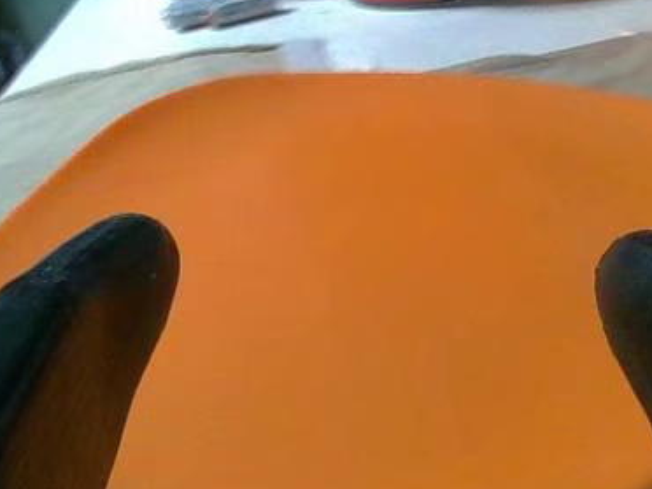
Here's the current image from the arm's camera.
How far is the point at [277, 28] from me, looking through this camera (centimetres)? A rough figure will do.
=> About 42 centimetres from the camera.
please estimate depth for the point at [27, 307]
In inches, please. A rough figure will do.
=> Around 3 inches.
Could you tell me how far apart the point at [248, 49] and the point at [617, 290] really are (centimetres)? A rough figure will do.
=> roughly 32 centimetres
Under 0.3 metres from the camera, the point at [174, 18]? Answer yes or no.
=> no
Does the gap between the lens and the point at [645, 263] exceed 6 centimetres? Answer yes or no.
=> yes
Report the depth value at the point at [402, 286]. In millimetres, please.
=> The depth is 187 millimetres.
